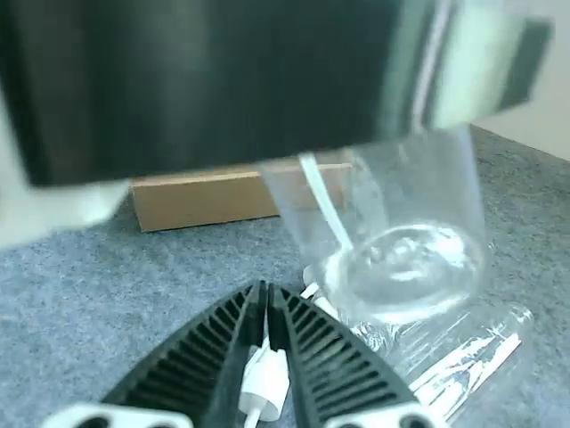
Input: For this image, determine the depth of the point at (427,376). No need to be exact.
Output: 21 cm.
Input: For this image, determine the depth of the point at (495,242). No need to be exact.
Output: 30 cm.
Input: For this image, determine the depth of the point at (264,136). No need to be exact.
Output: 10 cm.
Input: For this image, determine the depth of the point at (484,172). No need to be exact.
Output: 37 cm.
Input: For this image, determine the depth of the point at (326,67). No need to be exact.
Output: 9 cm.
